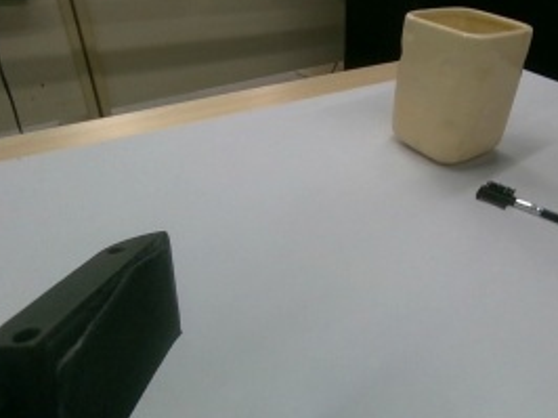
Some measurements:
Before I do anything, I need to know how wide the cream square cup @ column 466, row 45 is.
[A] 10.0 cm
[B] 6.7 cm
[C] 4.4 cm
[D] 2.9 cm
[A]
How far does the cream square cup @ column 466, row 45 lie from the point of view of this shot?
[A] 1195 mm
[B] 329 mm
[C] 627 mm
[B]
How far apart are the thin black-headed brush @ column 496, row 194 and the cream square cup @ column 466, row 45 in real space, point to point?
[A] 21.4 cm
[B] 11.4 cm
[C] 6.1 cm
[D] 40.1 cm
[B]
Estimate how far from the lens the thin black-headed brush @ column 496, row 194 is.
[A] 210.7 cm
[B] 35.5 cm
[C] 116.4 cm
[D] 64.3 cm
[B]
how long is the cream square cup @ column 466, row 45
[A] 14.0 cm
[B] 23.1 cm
[A]
